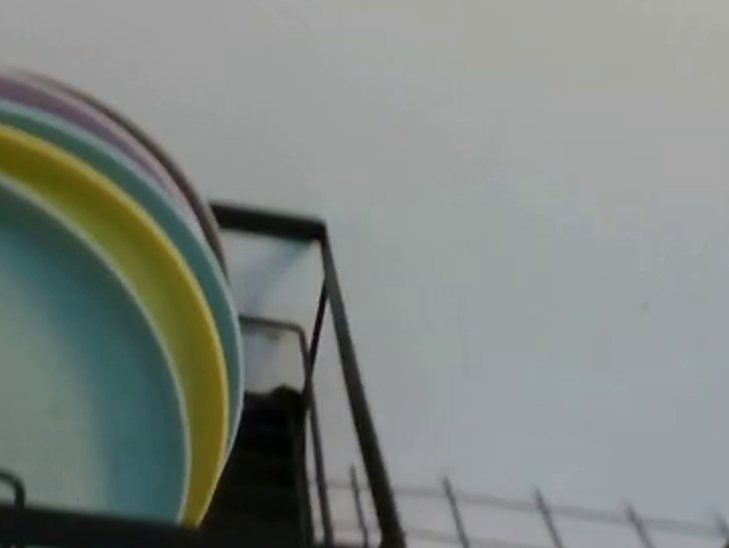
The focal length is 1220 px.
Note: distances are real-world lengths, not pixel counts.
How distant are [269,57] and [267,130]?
29mm

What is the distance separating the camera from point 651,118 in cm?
48.8

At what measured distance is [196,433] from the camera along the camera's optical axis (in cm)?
34.5

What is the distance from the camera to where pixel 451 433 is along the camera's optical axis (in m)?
0.536

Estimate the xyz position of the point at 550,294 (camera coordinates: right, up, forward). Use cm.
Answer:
(7.7, -0.8, 51.3)

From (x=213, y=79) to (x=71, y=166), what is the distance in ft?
0.490

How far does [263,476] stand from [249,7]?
18.0cm

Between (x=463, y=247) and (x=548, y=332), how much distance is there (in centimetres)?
5.5

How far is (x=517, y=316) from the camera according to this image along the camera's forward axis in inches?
20.34

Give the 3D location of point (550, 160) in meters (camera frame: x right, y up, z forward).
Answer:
(0.074, 0.045, 0.491)

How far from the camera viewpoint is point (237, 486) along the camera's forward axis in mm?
463

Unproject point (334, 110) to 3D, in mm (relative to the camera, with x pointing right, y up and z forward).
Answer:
(-12, 64, 478)

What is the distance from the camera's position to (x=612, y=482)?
55.3 cm

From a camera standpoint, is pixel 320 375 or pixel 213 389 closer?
pixel 213 389

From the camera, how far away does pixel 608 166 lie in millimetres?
494

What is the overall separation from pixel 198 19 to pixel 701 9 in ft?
0.626

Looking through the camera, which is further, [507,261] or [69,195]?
[507,261]

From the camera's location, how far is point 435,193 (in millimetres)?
493

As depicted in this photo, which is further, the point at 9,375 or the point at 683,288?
the point at 683,288

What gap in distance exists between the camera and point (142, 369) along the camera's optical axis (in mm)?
334
